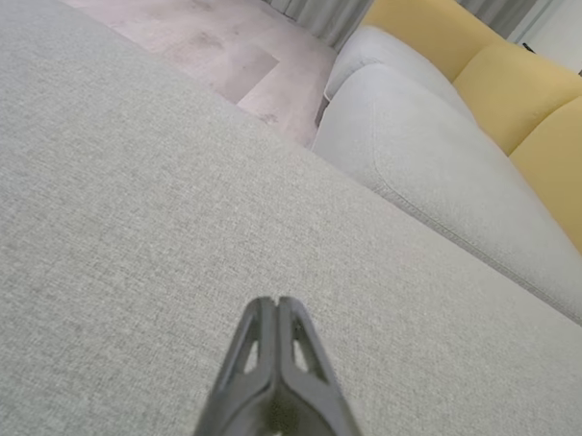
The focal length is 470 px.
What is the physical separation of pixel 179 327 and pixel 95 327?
0.111 feet

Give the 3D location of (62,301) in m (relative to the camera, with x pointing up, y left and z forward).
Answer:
(-0.031, 0.086, 0.171)

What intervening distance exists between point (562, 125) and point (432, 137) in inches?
31.43

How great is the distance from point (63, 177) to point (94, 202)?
2.0cm

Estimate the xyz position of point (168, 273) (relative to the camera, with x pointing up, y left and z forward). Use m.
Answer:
(-0.025, 0.055, 0.209)

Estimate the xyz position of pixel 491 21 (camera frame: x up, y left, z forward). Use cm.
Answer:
(130.2, -132.9, 333.2)

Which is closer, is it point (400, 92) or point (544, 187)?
point (400, 92)

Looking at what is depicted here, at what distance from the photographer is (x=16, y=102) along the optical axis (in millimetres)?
250

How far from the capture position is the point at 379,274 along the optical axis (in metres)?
0.310

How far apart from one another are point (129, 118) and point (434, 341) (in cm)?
23.2

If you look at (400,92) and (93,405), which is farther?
(400,92)

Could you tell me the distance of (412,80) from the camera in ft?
5.170

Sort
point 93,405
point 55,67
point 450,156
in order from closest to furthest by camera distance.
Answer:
point 93,405 → point 55,67 → point 450,156

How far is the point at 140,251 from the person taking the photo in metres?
0.210

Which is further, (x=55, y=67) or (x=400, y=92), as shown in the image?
(x=400, y=92)

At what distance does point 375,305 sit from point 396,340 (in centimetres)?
2.5

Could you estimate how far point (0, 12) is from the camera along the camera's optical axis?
33.5 cm

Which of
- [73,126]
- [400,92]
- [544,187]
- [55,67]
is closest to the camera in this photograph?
[73,126]

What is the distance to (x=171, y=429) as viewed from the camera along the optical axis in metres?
0.156

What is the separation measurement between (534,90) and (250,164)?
1719mm

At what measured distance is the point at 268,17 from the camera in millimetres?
2992

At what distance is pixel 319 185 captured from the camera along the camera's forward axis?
14.94 inches

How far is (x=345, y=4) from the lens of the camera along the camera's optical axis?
3397 millimetres
